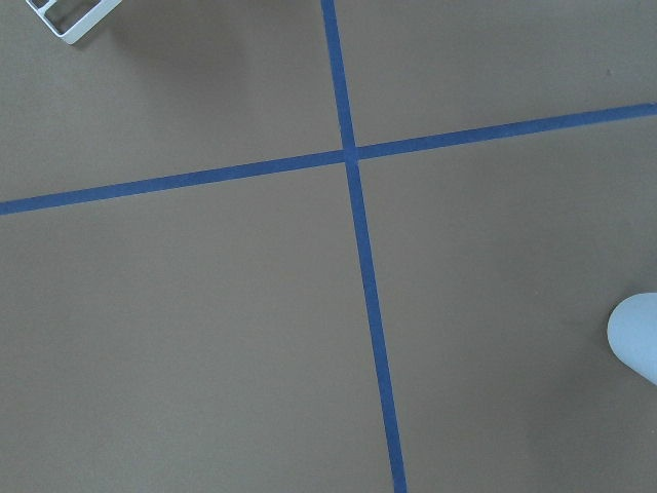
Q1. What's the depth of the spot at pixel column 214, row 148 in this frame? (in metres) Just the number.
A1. 0.371

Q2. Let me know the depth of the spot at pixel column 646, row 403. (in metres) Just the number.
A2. 0.364

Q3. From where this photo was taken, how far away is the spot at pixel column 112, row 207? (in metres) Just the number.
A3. 0.373

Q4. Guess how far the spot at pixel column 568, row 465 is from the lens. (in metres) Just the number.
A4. 0.365

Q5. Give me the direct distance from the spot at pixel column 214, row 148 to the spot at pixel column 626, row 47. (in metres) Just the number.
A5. 0.326

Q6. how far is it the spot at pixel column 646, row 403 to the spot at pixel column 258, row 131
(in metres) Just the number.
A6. 0.364

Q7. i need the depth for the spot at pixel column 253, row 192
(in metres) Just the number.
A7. 0.370

